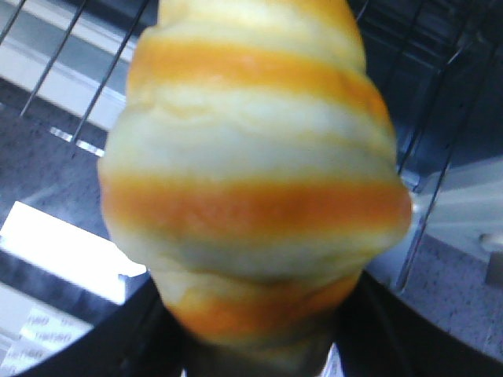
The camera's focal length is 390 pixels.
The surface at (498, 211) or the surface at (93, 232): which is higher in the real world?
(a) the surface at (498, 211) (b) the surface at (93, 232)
(a) the surface at (498, 211)

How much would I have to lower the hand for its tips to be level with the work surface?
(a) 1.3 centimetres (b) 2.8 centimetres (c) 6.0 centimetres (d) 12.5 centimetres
(d) 12.5 centimetres

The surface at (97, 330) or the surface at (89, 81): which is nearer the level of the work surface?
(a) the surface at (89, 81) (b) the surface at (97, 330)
(a) the surface at (89, 81)

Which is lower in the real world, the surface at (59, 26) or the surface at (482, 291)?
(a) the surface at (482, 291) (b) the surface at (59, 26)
(a) the surface at (482, 291)

